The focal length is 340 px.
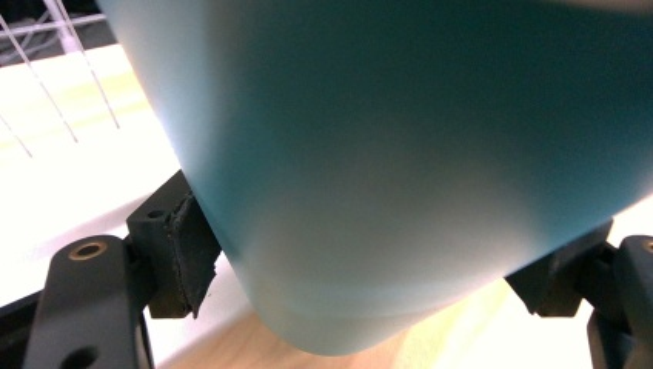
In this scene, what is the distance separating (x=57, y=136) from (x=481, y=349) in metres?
0.30

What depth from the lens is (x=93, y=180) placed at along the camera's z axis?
212 mm

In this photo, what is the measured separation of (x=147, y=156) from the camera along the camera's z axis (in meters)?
0.23

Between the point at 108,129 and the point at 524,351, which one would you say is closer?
the point at 524,351

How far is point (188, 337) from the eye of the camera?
15.5 cm

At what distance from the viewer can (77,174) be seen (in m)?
0.21

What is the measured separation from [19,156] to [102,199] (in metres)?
0.07

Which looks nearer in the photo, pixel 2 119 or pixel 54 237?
pixel 54 237

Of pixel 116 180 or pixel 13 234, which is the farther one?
pixel 116 180

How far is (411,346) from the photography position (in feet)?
0.54

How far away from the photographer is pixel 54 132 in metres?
0.24

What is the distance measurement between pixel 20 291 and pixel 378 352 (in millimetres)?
176

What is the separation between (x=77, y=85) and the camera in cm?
27.7

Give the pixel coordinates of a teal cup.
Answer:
(399, 154)

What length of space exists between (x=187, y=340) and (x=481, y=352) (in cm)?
14.3

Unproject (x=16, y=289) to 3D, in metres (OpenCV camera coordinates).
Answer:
(-0.151, 0.051, 0.162)

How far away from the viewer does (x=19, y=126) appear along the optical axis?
238 mm

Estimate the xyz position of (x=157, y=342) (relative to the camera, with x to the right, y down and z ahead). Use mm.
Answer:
(-77, 72, 151)
